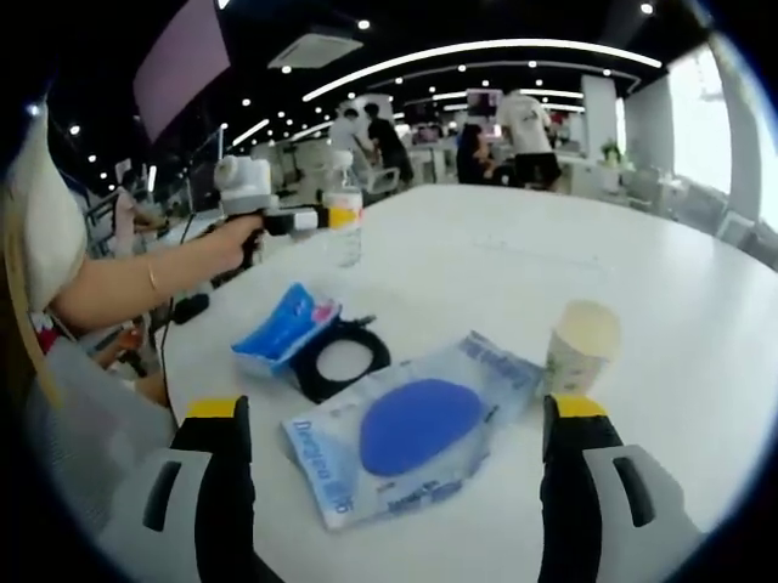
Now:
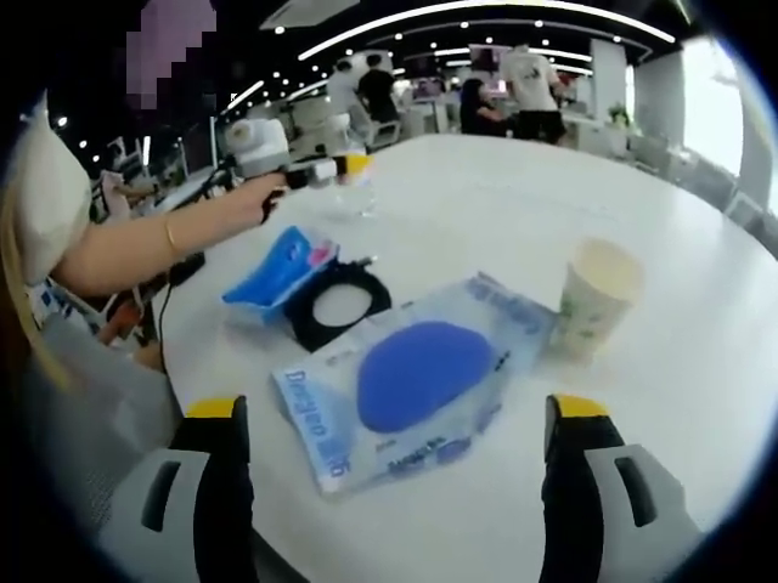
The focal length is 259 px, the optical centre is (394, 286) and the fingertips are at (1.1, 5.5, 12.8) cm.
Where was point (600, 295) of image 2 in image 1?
[580, 354]
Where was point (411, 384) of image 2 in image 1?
[408, 435]
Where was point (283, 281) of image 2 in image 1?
[290, 335]
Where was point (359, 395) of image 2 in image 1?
[361, 443]
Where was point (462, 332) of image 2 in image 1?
[455, 388]
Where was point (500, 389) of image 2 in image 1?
[489, 438]
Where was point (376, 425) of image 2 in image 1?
[376, 470]
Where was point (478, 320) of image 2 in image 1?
[470, 376]
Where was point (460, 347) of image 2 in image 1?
[452, 402]
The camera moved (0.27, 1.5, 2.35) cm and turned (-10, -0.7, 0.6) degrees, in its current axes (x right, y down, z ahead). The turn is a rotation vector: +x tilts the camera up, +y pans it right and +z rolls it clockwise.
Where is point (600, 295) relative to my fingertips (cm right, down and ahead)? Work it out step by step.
Match in image 1: (580, 354)
Lens distortion: too large to triangulate
Estimated depth ≈ 12.5 cm
Right of the camera ≈ 13.1 cm
Down from the camera ≈ 0.6 cm
Offset = (right, down, depth) − fingertips = (13.1, 0.6, 12.5) − (1.1, 5.5, 12.8) = (12.0, -4.9, -0.3) cm
Would closing now pinch that exact spot? no
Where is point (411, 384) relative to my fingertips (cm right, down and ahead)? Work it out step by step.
Match in image 1: (408, 435)
Lens distortion: too large to triangulate
Estimated depth ≈ 17.6 cm
Right of the camera ≈ 1.2 cm
Down from the camera ≈ 7.0 cm
Offset = (right, down, depth) − fingertips = (1.2, 7.0, 17.6) − (1.1, 5.5, 12.8) = (0.1, 1.5, 4.8) cm
Would closing now pinch that exact spot? no
